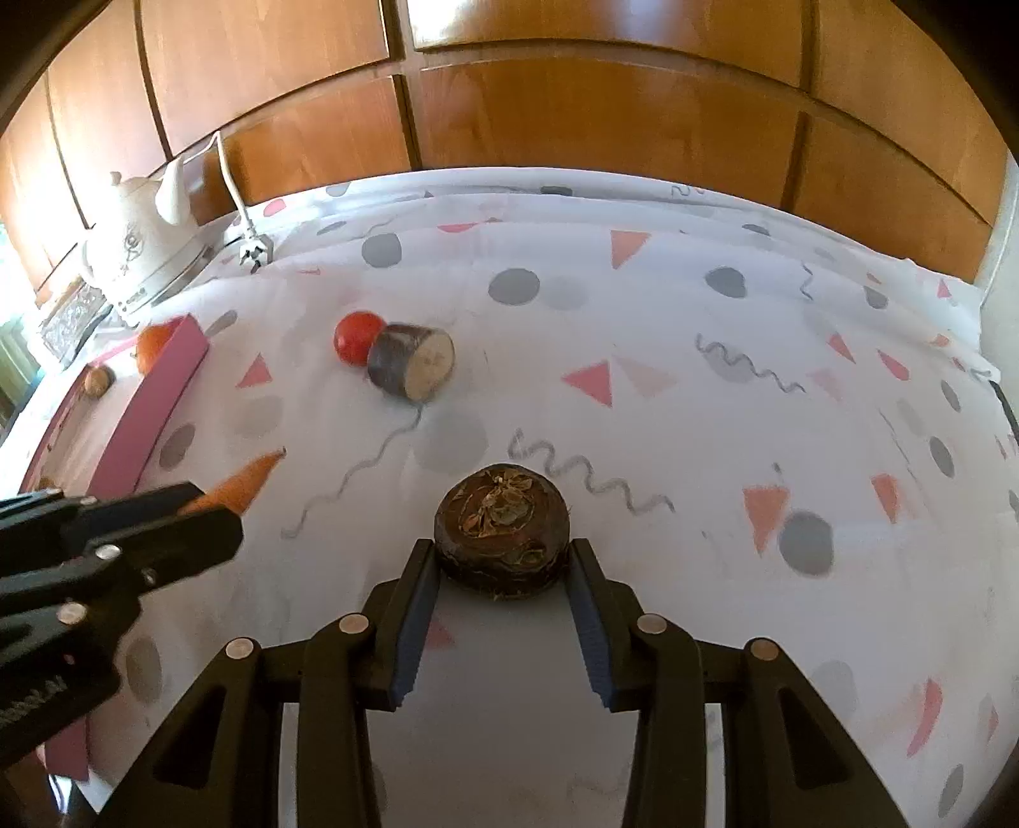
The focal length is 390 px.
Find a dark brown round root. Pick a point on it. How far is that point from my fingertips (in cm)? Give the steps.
Where the fingertips would meet: pixel (503, 552), depth ~ 12.9 cm
Dark brown round root: pixel (504, 521), depth ~ 10.9 cm
Forward = object depth - fingertip depth = 10.9 - 12.9 = -2.0 cm
Right of the fingertips ~ 0.0 cm
Down from the fingertips ~ -1.5 cm
Straight-line distance = sqrt(forward**2 + right**2 + down**2) = sqrt((-2.0)**2 + 0.0**2 + (-1.5)**2) = 2.5 cm
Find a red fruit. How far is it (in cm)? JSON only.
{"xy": [358, 328], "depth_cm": 17.6}
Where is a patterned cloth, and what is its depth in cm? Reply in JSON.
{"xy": [783, 395], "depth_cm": 16.1}
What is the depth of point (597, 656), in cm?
7.6
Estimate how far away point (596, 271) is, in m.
0.221
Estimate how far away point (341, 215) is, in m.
0.328
